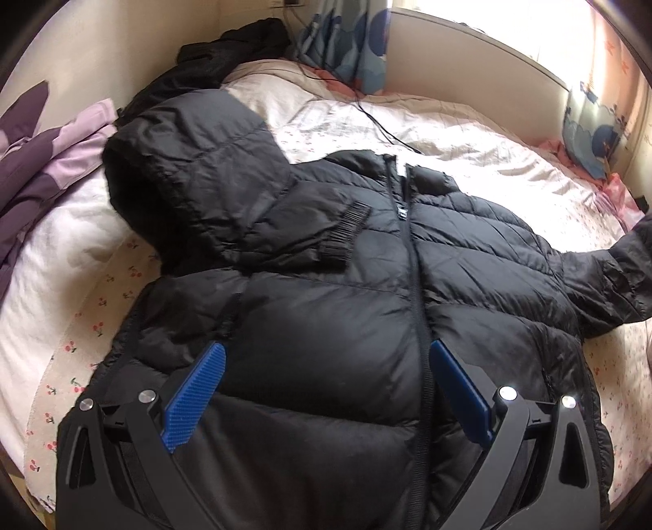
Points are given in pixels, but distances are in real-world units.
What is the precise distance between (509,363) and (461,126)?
75.7 cm

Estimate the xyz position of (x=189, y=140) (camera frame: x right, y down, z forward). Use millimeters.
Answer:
(-131, -127, 189)

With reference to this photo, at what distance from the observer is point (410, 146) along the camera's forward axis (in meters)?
0.552

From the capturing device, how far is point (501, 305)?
0.203 m

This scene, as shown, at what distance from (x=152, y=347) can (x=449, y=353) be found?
20.8 cm

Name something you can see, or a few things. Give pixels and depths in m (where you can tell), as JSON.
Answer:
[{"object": "zipper", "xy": [412, 261], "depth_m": 0.251}, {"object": "jacket", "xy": [346, 310], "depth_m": 0.177}, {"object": "thin black cable", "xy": [379, 126]}]

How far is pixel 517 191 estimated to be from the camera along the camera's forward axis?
483 mm

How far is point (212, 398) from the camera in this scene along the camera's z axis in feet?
0.425

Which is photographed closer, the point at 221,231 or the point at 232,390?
the point at 232,390

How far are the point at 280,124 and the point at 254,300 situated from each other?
551 mm

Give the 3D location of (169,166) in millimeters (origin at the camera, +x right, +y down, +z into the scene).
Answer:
(-136, -93, 171)

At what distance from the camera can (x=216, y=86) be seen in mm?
532

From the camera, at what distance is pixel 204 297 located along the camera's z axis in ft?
0.612

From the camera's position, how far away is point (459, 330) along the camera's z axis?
17.2cm

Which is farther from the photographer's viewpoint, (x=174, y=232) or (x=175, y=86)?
(x=175, y=86)

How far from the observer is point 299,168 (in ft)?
1.194

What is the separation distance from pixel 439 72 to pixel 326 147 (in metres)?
0.674

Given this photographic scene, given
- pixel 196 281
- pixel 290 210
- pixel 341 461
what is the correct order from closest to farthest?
pixel 341 461 → pixel 196 281 → pixel 290 210
